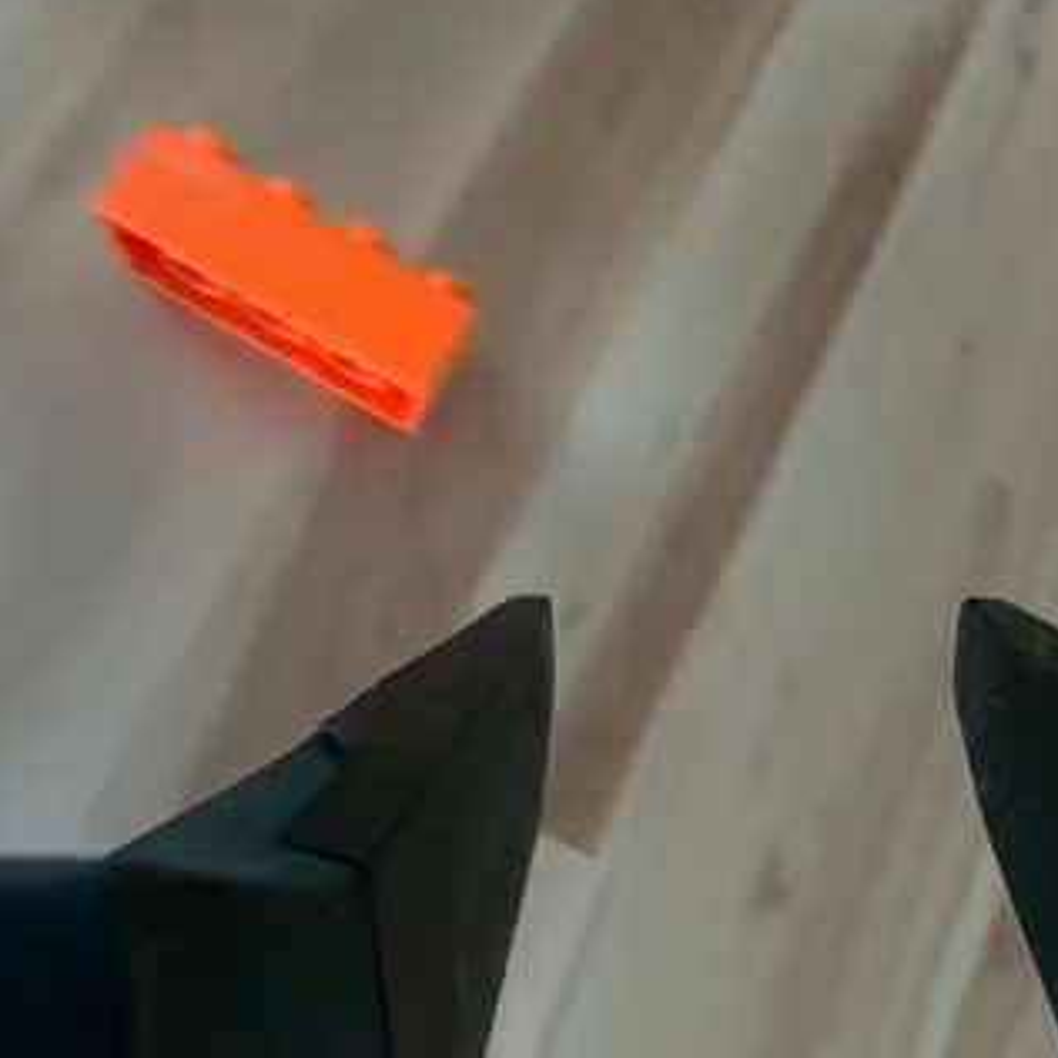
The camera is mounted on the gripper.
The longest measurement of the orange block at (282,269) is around 7 cm.
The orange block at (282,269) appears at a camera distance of 19 cm.
